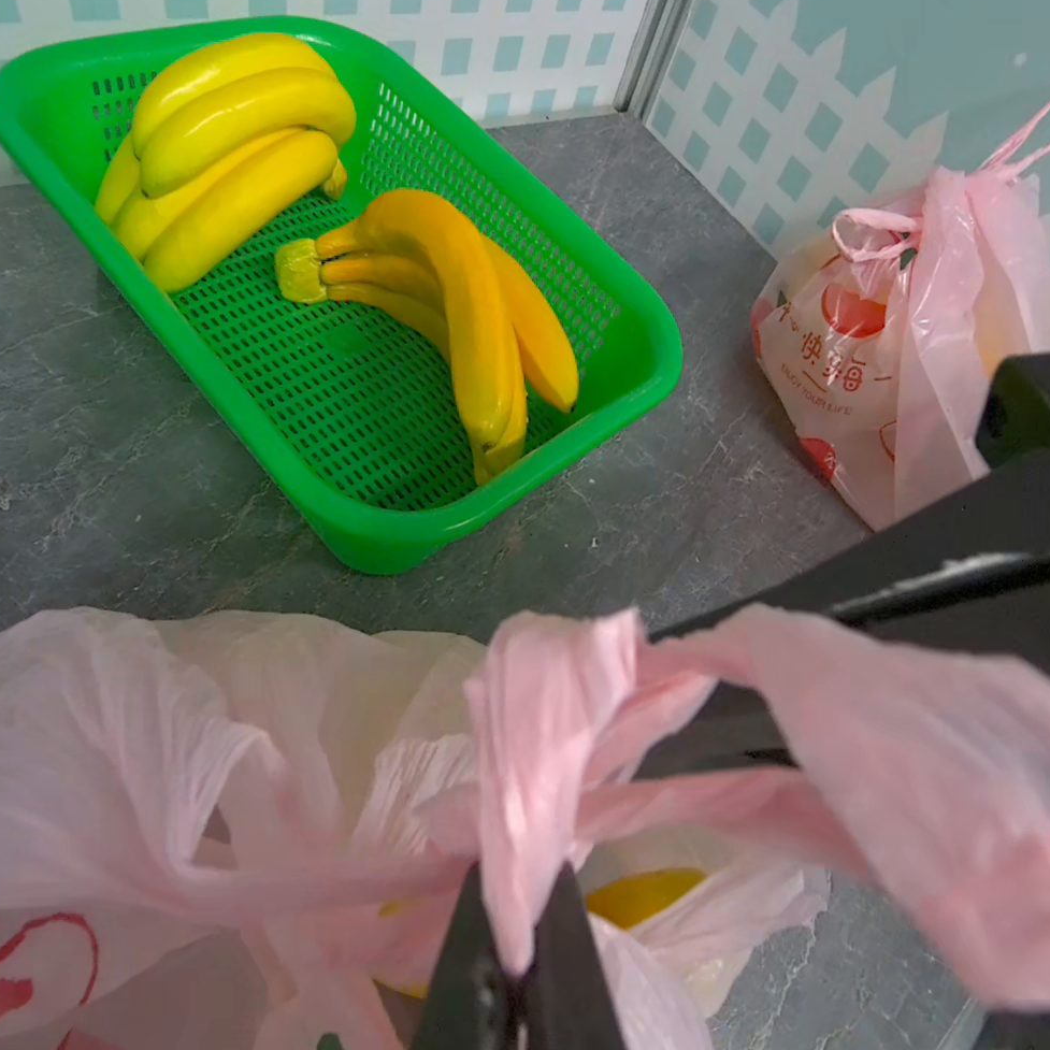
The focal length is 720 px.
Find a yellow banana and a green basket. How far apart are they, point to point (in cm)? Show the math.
Yellow banana: pixel (295, 96), depth ≈ 45.0 cm
Green basket: pixel (324, 383), depth ≈ 46.8 cm
Gap in the image plane ≈ 16.4 cm
Depth gap = 46.8 - 45.0 = 1.8 cm
Straight-line distance = √(gap in the image plane² + depth gap²) = √(16.4² + 1.8²) = 16.5 cm
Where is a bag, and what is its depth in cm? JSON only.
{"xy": [889, 315], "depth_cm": 47.2}
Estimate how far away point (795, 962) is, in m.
0.358
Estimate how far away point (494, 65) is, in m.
0.707
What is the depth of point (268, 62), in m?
0.442
